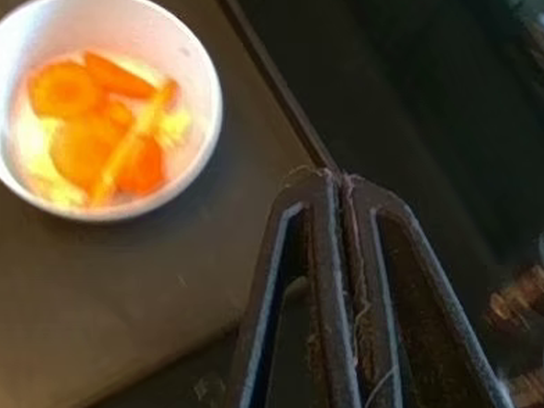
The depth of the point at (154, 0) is 20.2 inches.
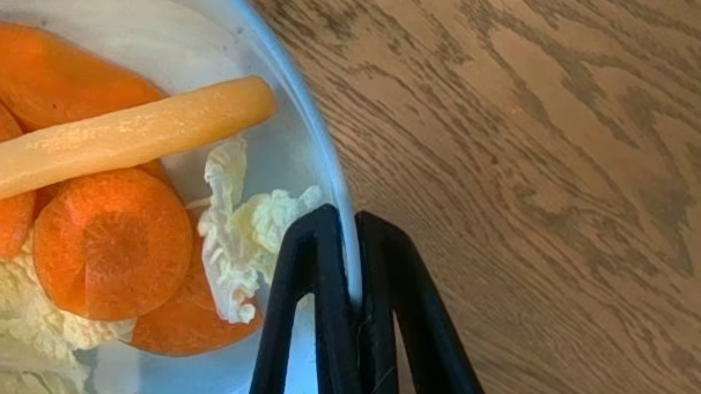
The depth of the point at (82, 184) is 5.3 inches.
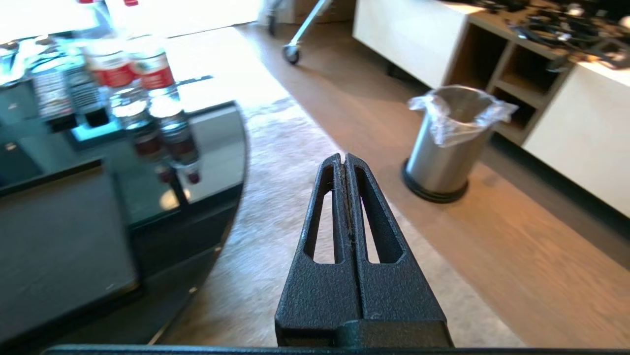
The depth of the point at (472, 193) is 43.0 inches.
